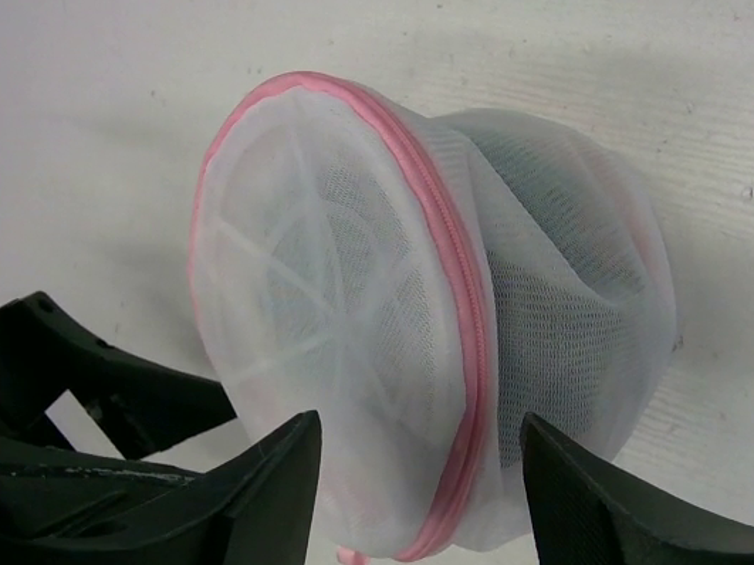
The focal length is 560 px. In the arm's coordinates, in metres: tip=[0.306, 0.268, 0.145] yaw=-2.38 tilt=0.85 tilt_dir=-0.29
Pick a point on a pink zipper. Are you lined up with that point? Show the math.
Pink zipper: at (470, 332)
Spot straight below the gripper: (418, 407)
Error right in the image ~ 0.016 m
Error up in the image ~ 0.022 m
Image right, in the arm's axes = (cos(yaw), sin(yaw)) = (cos(-2.38), sin(-2.38)) = (-0.724, -0.690)
Image up, in the arm's axes = (-sin(yaw), cos(yaw)) = (0.690, -0.724)
Move = error right * image right + error up * image up = 0.016 * (-0.724, -0.690) + 0.022 * (0.690, -0.724) = (0.004, -0.027) m
Target = tip + move = (0.306, 0.268) + (0.004, -0.027) = (0.310, 0.241) m
Length of the move = sqrt(0.004**2 + (-0.027)**2) = 0.027 m
Lined up (within 0.02 m)? 0.027 >= 0.02, so no
